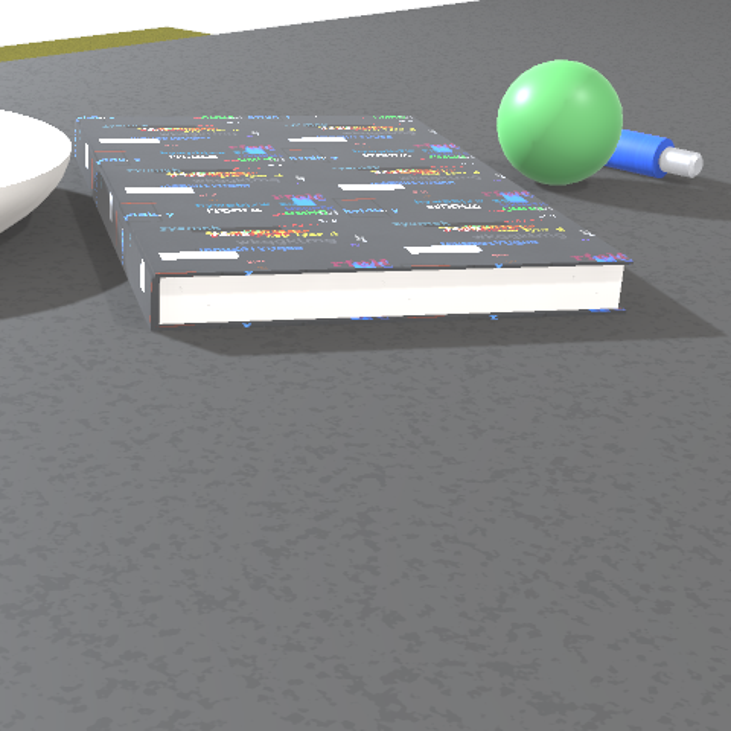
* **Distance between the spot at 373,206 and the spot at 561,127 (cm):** 10
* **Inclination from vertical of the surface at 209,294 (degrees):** 0
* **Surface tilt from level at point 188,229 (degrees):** 0
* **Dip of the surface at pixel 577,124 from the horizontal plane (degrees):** 79
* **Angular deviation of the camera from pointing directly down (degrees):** 69
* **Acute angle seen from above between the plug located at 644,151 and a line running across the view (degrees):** 42
